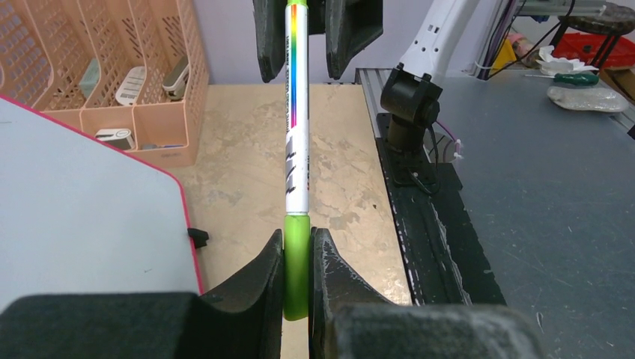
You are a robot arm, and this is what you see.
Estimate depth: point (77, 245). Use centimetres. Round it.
Around 29 cm.
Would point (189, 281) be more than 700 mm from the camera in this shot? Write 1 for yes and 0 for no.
0
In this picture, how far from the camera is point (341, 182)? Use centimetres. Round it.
Somewhere near 54 cm.
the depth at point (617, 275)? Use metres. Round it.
About 0.42 m from the camera.
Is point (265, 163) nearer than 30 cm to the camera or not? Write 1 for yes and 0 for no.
0
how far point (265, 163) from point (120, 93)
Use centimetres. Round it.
Around 34 cm.
